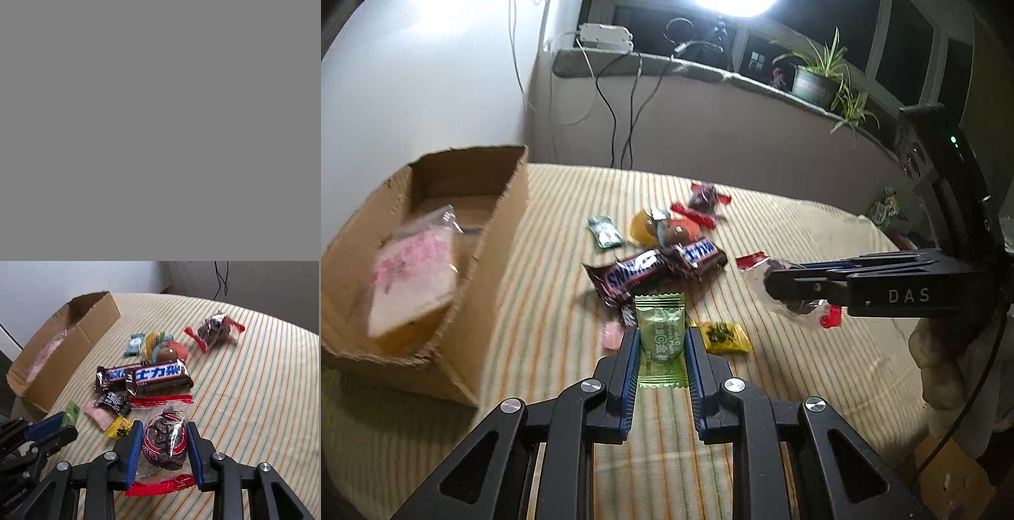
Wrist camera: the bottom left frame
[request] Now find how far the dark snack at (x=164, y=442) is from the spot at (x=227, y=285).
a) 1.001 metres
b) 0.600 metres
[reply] b) 0.600 metres
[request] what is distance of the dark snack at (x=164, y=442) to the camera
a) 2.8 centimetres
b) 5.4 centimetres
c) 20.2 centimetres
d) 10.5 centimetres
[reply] d) 10.5 centimetres
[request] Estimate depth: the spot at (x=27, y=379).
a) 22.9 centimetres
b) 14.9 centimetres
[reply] a) 22.9 centimetres
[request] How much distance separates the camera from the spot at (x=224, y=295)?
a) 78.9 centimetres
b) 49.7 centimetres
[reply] b) 49.7 centimetres
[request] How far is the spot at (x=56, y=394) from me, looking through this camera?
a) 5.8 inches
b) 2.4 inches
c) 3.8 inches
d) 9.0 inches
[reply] d) 9.0 inches
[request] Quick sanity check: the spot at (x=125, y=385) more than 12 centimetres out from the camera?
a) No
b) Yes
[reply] b) Yes
